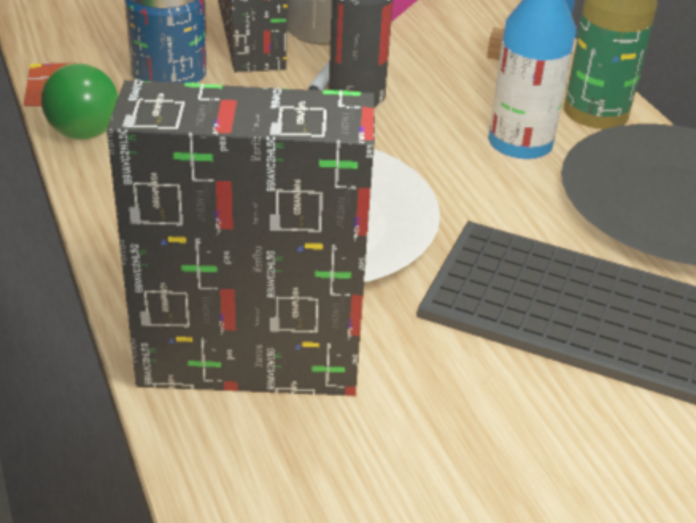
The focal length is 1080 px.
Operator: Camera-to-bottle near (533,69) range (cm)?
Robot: Depth: 99.6 cm.
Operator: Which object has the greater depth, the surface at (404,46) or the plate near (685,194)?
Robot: The surface at (404,46), I'd say.
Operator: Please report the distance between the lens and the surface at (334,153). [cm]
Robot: Estimated at 66.4 cm.
